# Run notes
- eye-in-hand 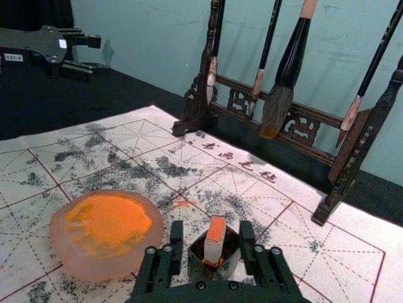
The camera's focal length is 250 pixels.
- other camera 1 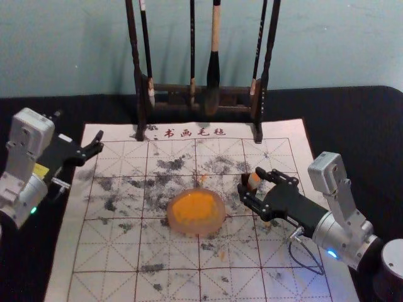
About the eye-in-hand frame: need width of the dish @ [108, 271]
about 9.3 centimeters
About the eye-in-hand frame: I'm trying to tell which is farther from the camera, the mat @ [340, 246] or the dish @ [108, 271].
the mat
